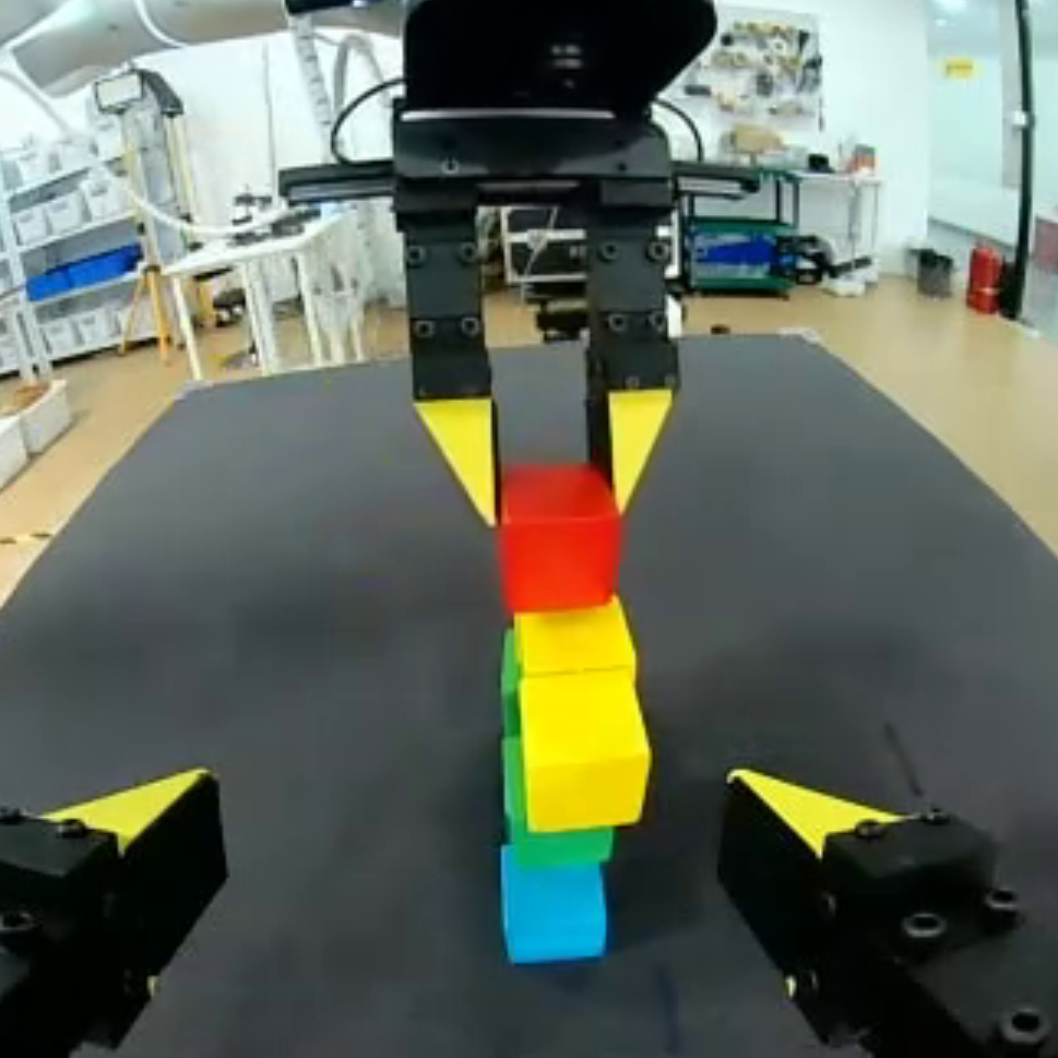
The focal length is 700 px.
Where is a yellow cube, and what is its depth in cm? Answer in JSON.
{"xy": [581, 718], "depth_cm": 16.6}
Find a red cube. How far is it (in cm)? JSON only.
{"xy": [558, 529], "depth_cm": 18.0}
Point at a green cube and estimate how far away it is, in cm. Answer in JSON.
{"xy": [535, 850], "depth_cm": 18.6}
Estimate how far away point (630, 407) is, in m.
0.185
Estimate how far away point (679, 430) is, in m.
0.498
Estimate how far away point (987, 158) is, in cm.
311.9
